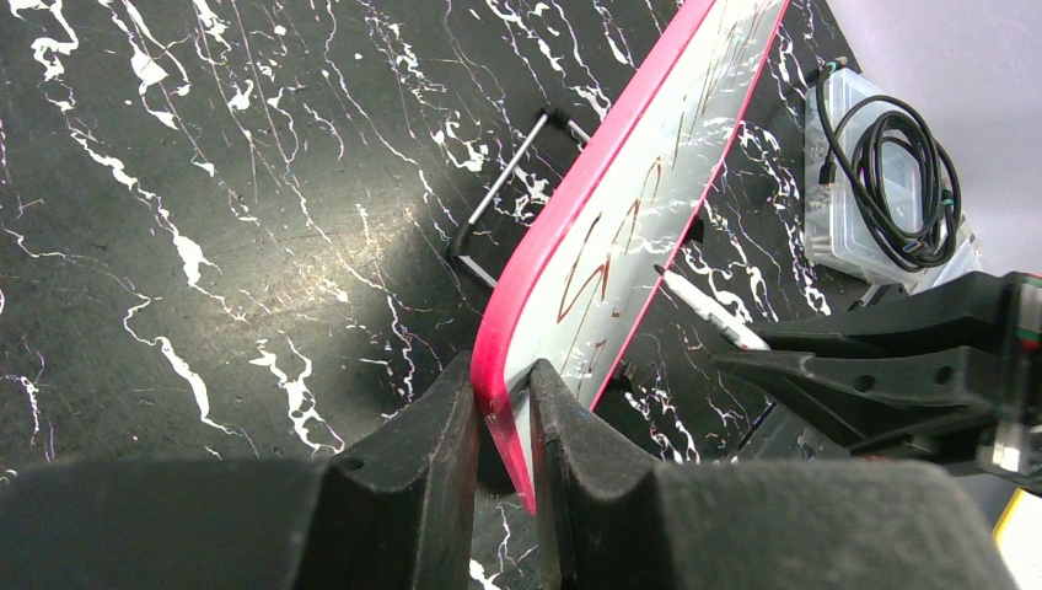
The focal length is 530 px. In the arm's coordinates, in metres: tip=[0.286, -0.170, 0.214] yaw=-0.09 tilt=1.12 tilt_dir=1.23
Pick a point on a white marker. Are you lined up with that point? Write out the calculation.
White marker: pixel (703, 304)
Where the gripper would land if lowered straight down: (359, 381)
Gap right in the picture ≈ 0.134 m
Gap up in the picture ≈ 0.035 m
Picture right, in the arm's axes = (cos(yaw), sin(yaw)) = (cos(-0.09), sin(-0.09)) = (0.996, -0.090)
Picture up, in the arm's axes = (-sin(yaw), cos(yaw)) = (0.090, 0.996)
Move = gap right × picture right + gap up × picture up = 0.134 × (0.996, -0.090) + 0.035 × (0.090, 0.996) = (0.137, 0.023) m
Goal = tip + move = (0.286, -0.170) + (0.137, 0.023) = (0.423, -0.147) m
Length of the move = √(0.137² + 0.023²) = 0.139 m
Lined up (within 0.02 m)? 0.139 ≥ 0.02, so no
